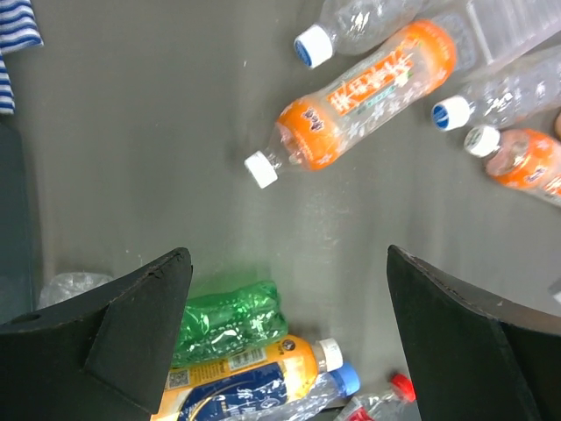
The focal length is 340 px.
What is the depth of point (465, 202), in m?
0.402
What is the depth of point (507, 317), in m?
0.073
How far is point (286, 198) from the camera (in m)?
0.351
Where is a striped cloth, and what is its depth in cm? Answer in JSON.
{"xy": [18, 26], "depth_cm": 27.4}
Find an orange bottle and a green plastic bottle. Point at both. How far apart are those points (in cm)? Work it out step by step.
Orange bottle: at (324, 123), depth ~ 28.5 cm
Green plastic bottle: at (223, 324), depth ~ 30.1 cm
Difference across the image ~ 19.4 cm
Depth difference = 30.1 - 28.5 = 1.6 cm
Distance = sqrt(difference across the image**2 + depth difference**2) = sqrt(19.4**2 + 1.6**2) = 19.5 cm
